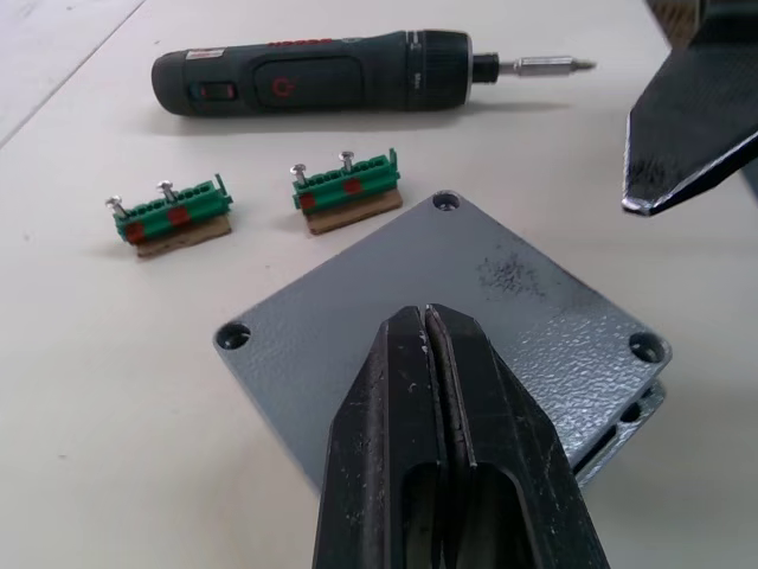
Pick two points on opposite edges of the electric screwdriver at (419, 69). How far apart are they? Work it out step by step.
True size ~ 23.9 cm
Endpoints: (152, 78), (593, 64)
Apparent size = sqrt((593 - 152)**2 + (78 - 64)**2) = 441 px
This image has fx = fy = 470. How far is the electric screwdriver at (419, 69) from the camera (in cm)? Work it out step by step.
Depth = focal length * true size / apparent size = 470 * 23.9 / 441 = 25.5 cm
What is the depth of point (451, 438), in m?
0.06
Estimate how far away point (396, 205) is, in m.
0.21
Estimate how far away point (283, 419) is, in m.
0.10
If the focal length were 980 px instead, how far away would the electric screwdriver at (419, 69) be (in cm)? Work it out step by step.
Depth = focal length * true size / apparent size = 980 * 23.9 / 441 = 53.1 cm
